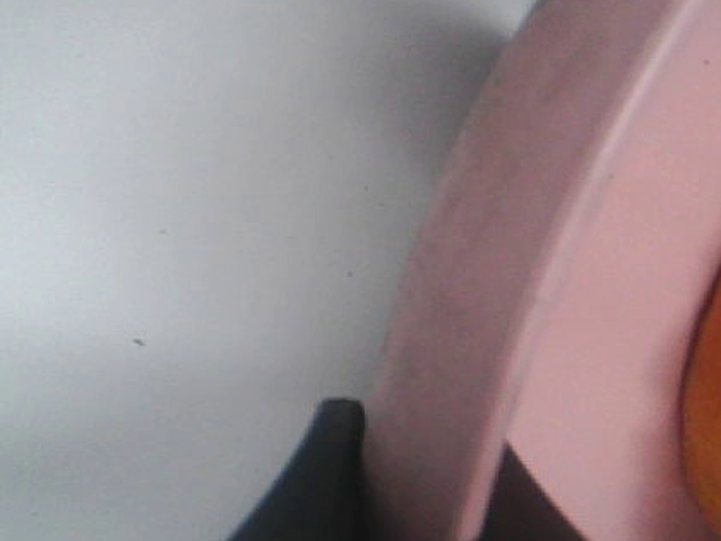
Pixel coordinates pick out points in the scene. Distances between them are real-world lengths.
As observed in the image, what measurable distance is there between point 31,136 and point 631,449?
4.91 inches

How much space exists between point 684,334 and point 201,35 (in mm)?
115

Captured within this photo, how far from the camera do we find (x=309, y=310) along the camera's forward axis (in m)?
0.215

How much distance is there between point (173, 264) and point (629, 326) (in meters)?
0.098

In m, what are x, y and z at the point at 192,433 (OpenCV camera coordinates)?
(-0.039, 0.038, 0.203)

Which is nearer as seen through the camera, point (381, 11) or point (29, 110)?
point (29, 110)

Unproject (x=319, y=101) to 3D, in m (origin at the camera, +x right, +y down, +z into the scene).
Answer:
(-0.010, -0.040, 0.204)

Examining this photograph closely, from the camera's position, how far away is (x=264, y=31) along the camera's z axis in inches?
7.53

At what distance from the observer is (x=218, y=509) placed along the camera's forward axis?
0.695 feet

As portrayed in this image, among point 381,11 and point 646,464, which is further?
point 381,11

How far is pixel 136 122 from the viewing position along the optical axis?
178 mm

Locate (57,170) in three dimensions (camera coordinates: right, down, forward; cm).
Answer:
(-5.9, -2.0, 17.0)

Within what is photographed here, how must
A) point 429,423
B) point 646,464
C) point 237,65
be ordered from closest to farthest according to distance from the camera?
point 429,423 → point 646,464 → point 237,65

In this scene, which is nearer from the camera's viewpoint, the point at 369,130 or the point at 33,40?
the point at 33,40

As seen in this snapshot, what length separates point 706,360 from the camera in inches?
6.00

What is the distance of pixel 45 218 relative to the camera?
6.72 inches

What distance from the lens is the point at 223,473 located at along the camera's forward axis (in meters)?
0.211

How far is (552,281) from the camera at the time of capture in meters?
0.073

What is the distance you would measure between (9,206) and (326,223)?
74 millimetres

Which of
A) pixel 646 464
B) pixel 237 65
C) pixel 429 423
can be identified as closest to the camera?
pixel 429 423

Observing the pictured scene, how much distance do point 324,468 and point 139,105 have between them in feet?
0.352

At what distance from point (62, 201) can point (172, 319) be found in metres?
0.036

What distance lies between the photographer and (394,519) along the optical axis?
0.282 ft
